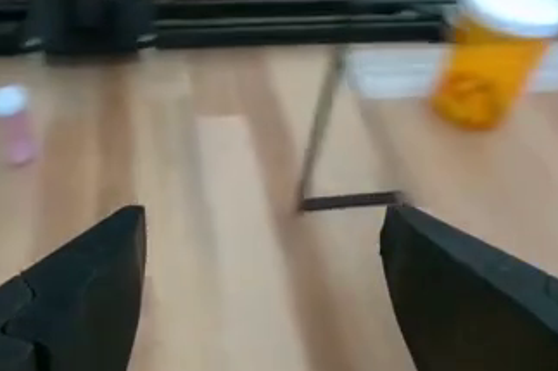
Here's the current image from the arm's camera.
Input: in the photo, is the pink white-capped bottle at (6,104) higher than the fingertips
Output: yes
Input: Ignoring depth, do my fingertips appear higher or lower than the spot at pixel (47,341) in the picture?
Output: higher
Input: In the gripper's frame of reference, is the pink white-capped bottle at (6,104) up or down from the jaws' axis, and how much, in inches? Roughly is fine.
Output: 3 in down
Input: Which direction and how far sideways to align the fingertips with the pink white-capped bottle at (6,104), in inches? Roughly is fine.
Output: 7 in left
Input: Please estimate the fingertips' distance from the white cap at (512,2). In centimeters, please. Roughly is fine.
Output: about 20 cm
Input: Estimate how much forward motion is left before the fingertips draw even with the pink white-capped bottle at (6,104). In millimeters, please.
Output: about 297 mm
